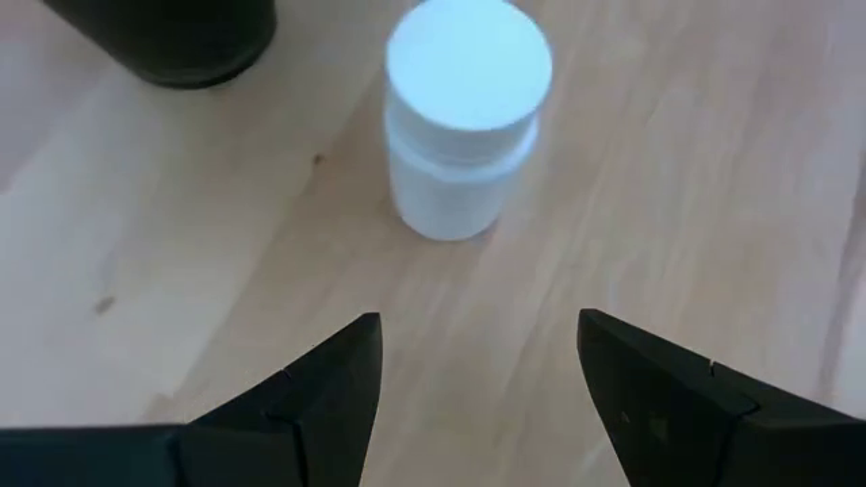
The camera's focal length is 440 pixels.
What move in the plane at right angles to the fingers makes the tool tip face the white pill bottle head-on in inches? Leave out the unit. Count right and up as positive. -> [-0.1, 2.4]
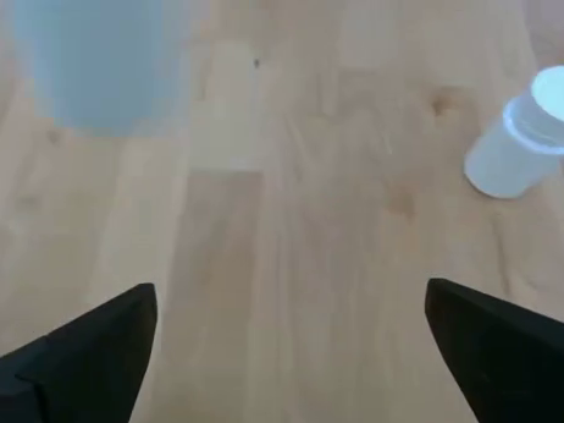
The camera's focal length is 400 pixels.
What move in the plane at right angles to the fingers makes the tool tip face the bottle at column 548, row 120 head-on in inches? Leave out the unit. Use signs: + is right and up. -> [5.0, 1.5]
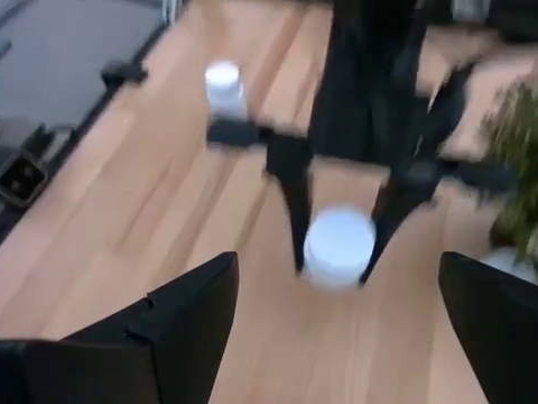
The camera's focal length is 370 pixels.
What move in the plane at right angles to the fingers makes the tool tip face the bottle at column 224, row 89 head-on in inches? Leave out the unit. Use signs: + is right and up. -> [-3.6, 1.4]
